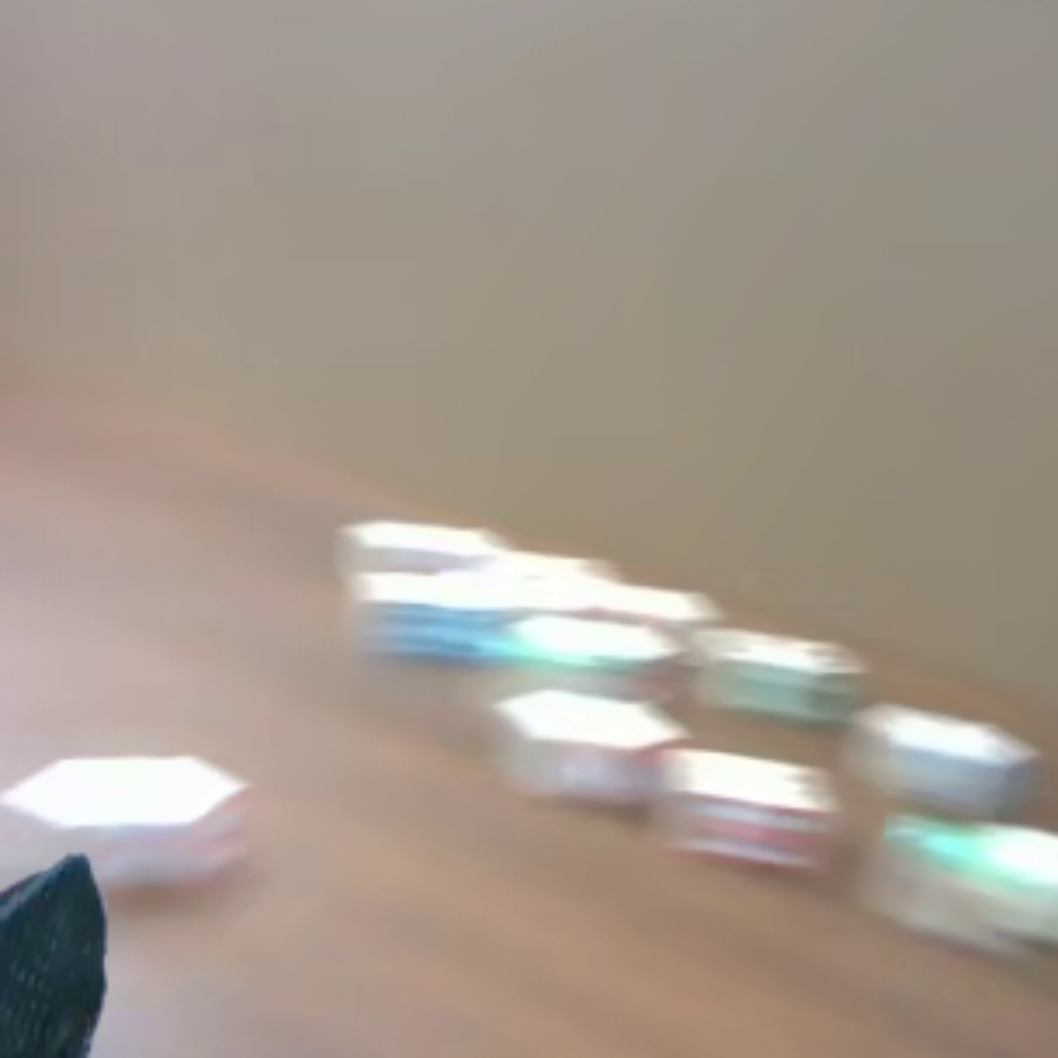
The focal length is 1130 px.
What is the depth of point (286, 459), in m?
0.755
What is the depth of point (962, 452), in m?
0.609
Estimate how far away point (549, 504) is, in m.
0.720
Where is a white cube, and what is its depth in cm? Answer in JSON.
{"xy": [143, 813], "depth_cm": 36.1}
